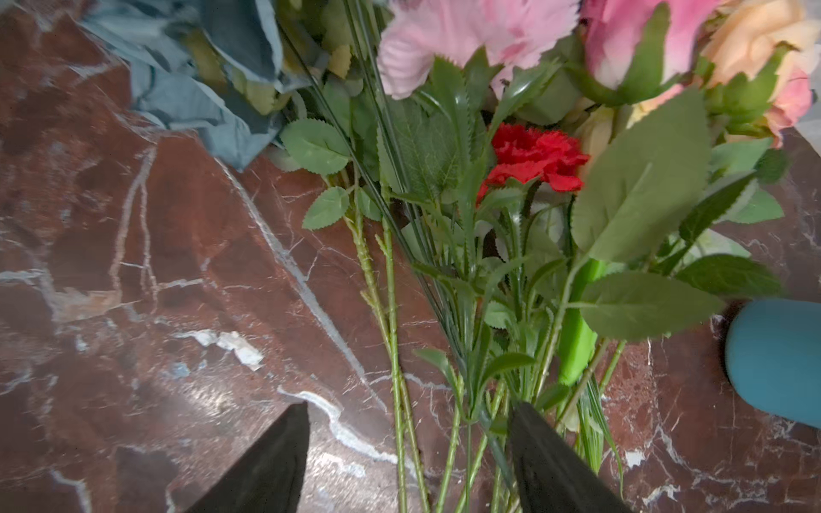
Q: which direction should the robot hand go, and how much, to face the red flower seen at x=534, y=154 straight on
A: The offset is 5.7 centimetres to the right and 6.8 centimetres up.
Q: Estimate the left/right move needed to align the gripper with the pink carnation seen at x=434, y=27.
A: Just about 0.9 centimetres to the right.
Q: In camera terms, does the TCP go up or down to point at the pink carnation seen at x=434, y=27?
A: Up, in the camera frame.
